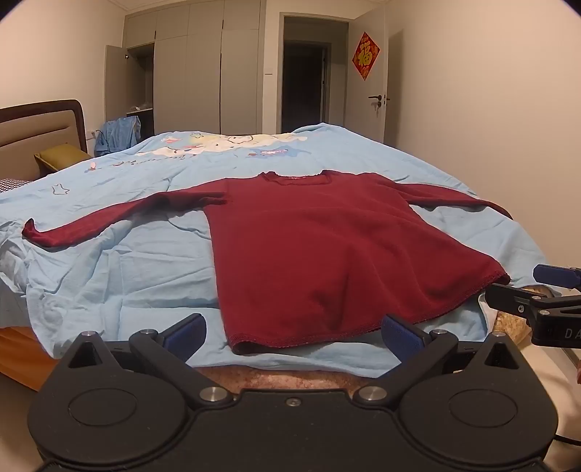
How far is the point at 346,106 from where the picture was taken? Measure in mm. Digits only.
2900

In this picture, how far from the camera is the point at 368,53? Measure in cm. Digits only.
219.4

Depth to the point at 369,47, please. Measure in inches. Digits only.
84.4

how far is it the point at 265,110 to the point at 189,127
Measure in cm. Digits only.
91.8

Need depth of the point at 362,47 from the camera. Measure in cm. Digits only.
225.2

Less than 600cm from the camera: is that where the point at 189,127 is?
yes

